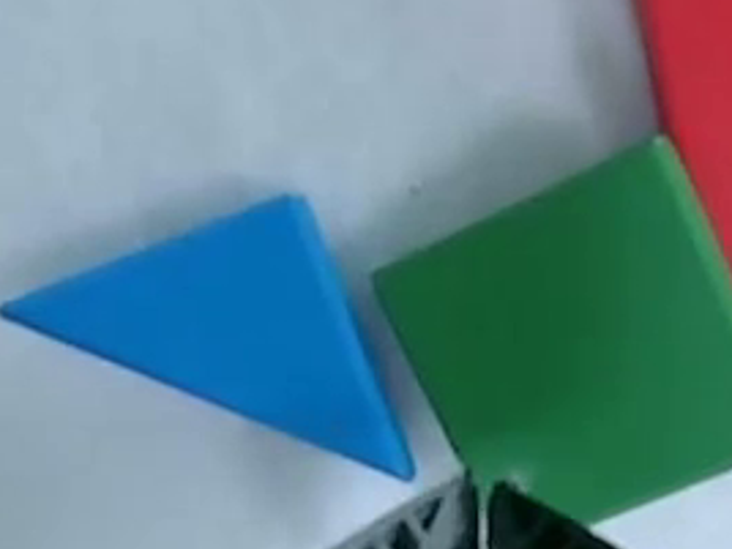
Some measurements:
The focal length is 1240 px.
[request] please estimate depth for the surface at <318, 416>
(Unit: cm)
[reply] 13.0
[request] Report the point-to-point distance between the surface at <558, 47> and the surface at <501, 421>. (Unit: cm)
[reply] 4.0
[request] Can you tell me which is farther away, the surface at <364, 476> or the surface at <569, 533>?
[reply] surface at <364, 476>
